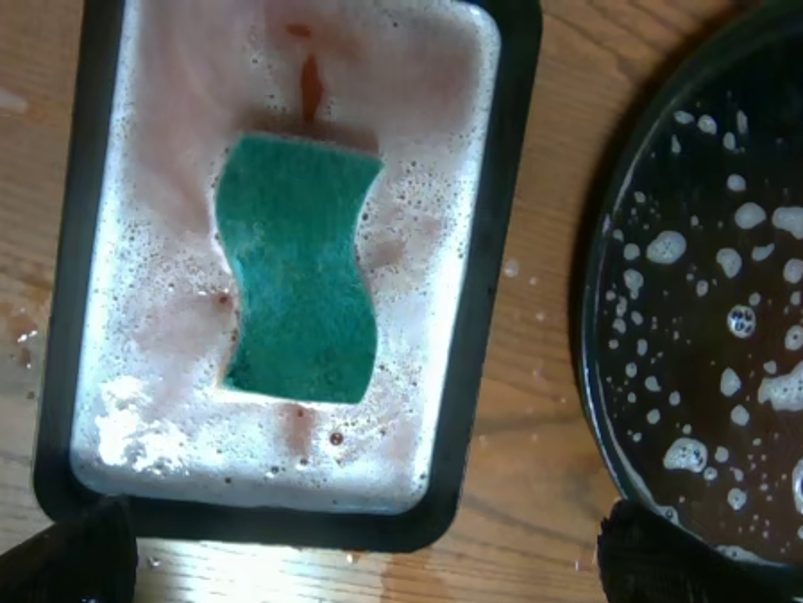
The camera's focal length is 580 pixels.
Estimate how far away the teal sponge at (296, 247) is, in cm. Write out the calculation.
Physical span: about 11.3 cm
Edge pixels: (292, 398), (299, 141)
Apparent span = sqrt((299 - 292)^2 + (398 - 141)^2) = 257 px
Depth = focal length * physical span / apparent span = 580 * 11.3 / 257 = 25.5 cm
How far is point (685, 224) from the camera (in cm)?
31.7
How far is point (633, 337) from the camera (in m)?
0.319
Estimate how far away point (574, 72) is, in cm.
30.2
